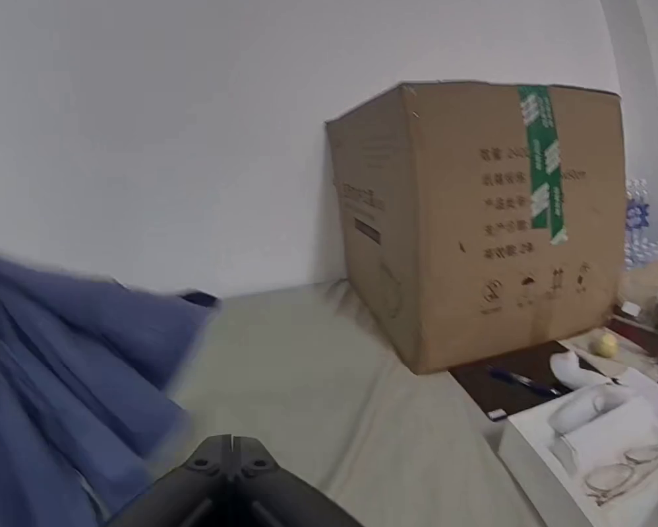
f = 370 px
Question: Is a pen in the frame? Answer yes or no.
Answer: yes

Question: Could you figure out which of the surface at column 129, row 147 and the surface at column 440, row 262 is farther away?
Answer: the surface at column 129, row 147

